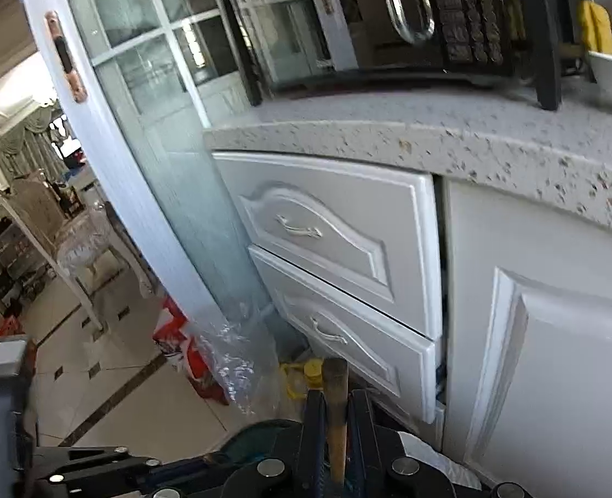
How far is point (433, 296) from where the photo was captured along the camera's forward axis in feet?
1.146

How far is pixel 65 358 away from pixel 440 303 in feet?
6.781

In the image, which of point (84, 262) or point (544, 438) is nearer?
point (544, 438)

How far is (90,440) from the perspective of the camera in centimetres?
101.9

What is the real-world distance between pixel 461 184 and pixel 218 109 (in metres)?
0.552

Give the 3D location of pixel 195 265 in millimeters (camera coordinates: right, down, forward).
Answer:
(-240, 30, 708)

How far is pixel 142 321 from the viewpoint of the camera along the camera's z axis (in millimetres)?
1568

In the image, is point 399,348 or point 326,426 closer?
point 326,426

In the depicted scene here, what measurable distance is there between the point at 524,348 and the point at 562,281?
109mm

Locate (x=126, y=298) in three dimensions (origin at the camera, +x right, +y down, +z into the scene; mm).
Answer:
(-1093, 250, 1831)

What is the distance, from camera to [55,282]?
8.805 feet

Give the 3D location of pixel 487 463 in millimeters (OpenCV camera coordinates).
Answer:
(336, 381, 463)

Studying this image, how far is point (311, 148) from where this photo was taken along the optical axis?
37.2 cm

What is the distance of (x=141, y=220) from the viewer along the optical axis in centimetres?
59.3

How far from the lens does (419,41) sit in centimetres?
29.3

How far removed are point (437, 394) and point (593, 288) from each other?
1.258ft

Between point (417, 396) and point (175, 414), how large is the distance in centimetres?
91.7

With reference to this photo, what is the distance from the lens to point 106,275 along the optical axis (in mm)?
2237

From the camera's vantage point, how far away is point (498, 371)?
0.340 m

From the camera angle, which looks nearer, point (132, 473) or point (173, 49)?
point (132, 473)

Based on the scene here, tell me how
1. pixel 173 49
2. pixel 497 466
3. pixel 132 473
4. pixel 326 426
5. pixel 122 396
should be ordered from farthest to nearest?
pixel 122 396 > pixel 173 49 > pixel 497 466 > pixel 132 473 > pixel 326 426

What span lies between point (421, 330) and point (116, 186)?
56.0cm

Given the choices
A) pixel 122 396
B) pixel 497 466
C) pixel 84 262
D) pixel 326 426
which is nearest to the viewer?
pixel 326 426
